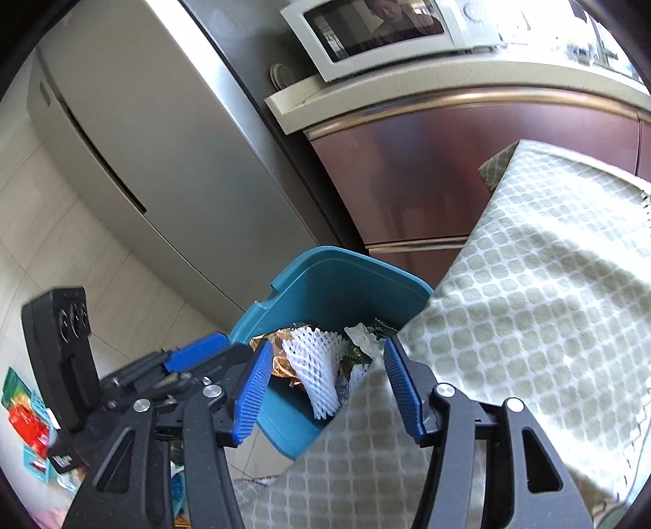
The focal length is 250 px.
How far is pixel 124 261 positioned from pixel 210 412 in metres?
1.212

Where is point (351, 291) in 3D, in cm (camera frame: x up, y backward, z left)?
(-1.2, -30.3, -2.9)

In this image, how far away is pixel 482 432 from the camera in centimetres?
6.3

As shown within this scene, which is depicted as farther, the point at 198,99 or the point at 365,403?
the point at 198,99

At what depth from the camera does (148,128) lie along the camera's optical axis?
1.123ft

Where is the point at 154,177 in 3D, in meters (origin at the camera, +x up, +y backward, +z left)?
(0.254, -0.460, 0.419)

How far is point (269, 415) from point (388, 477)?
15.5cm

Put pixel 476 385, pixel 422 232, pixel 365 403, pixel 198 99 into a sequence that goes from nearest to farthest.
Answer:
pixel 476 385 → pixel 365 403 → pixel 198 99 → pixel 422 232

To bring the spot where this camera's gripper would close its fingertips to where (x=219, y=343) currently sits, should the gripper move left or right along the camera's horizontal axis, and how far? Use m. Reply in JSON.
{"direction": "left", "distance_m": 0.092}

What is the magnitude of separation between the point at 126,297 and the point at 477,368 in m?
1.263

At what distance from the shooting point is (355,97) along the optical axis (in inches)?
12.58

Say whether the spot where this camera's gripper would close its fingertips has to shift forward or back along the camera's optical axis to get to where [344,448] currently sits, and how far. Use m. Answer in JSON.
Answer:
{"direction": "back", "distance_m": 0.027}

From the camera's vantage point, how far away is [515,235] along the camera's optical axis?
125 millimetres

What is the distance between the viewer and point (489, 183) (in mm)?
230

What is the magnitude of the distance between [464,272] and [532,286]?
0.044 meters

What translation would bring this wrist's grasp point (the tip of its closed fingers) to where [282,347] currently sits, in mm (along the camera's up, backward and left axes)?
(-35, -133, 49)

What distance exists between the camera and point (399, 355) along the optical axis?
0.102 meters

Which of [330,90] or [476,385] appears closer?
[476,385]

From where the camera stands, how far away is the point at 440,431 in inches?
2.48

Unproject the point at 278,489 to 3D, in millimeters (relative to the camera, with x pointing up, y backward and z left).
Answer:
(-113, -99, 27)

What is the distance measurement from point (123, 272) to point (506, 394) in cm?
128.8

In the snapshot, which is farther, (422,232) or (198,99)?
(422,232)

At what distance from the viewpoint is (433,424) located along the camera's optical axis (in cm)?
6.6

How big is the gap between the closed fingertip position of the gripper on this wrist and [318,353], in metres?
0.149

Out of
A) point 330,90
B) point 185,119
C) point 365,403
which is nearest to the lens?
point 365,403

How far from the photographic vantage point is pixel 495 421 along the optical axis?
62 millimetres

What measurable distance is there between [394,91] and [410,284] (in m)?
0.308
